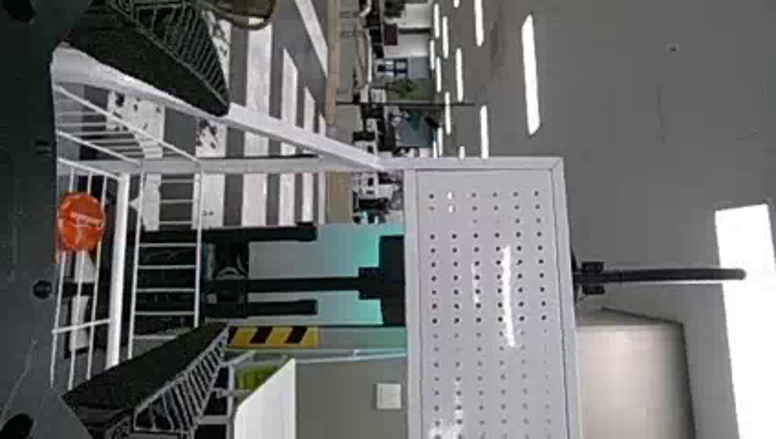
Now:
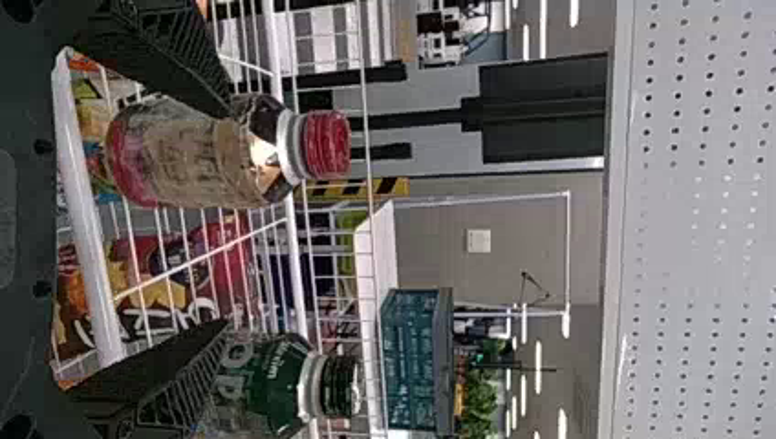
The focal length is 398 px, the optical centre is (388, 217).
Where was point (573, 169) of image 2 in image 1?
hidden
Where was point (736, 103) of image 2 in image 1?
[502, 372]
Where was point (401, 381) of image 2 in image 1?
out of view
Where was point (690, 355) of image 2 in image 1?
out of view
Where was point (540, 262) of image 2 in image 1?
hidden
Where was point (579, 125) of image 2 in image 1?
hidden
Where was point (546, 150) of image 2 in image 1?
hidden
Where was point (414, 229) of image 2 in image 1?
[322, 382]
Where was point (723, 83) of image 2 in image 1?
[490, 356]
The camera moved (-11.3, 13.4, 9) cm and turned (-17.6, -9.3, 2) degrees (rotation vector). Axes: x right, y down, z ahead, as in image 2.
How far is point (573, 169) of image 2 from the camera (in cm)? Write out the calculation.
Same point in image 1: hidden, so can't triangulate
Depth by eye ≈ 197.1 cm
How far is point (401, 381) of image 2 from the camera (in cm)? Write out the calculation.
Same point in image 1: out of view, so can't triangulate
Depth by eye ≈ 134.5 cm
